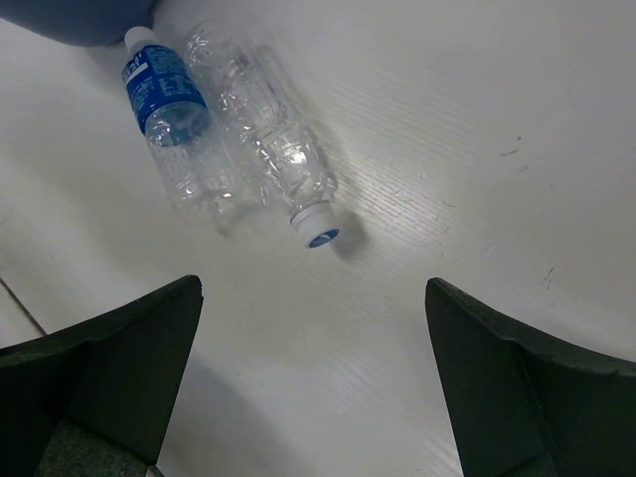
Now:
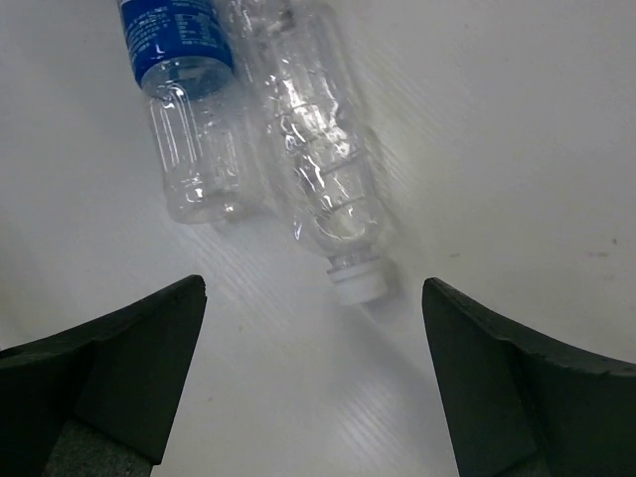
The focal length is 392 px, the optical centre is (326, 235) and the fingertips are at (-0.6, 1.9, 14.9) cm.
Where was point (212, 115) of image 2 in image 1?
[198, 143]
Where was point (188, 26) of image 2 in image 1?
[168, 84]
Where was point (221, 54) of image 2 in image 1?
[195, 98]
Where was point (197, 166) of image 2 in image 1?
[187, 174]
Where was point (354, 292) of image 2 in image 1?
[311, 228]
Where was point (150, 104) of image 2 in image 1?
[150, 142]
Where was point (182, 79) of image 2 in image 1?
[169, 120]
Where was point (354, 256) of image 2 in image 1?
[306, 202]
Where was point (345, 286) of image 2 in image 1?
[304, 226]
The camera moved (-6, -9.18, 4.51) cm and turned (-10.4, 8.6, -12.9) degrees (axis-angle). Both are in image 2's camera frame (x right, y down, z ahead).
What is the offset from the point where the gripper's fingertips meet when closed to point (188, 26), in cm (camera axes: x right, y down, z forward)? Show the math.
Same point in image 1: (168, 84)
Lens distortion: small
Corrected for the turn = (168, 84) rotated by (10.4, -8.6, 12.9) degrees = (128, -66)
Parallax in y = -66 − 26 = -92 px
Pixels from centre = -66 − 235 = -301 px
Depth = (focal length × move down − pixels from centre × move ahead) / parallax = (392 × (-9.18) − (-301) × 4.51) / (-92) = (-3598.56 − (-1357.51)) / (-92) = -2241.05 / (-92) = 24.4 cm
Right of the camera ≈ -8.7 cm
Down from the camera ≈ -13.3 cm
From the fingertips = (right, down, depth) − fingertips = (-8.7, -13.3, 24.4) − (-0.6, 1.9, 14.9) = (-8.1, -15.2, 9.5) cm
Between the fingers? no
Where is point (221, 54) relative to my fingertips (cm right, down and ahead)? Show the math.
Same point in image 1: (195, 98)
Lens distortion: small
Corrected for the turn = (195, 98) rotated by (10.4, -8.6, 12.9) degrees = (159, -38)
Parallax in y = -38 − 54 = -92 px
Pixels from centre = -38 − 235 = -273 px
Depth = (focal length × move down − pixels from centre × move ahead) / parallax = (392 × (-9.18) − (-273) × 4.51) / (-92) = (-3598.56 − (-1231.23)) / (-92) = -2367.33 / (-92) = 25.7 cm
Right of the camera ≈ -7.0 cm
Down from the camera ≈ -12.1 cm
From the fingertips = (right, down, depth) − fingertips = (-7.0, -12.1, 25.7) − (-0.6, 1.9, 14.9) = (-6.4, -14.0, 10.8) cm
Between the fingers? no
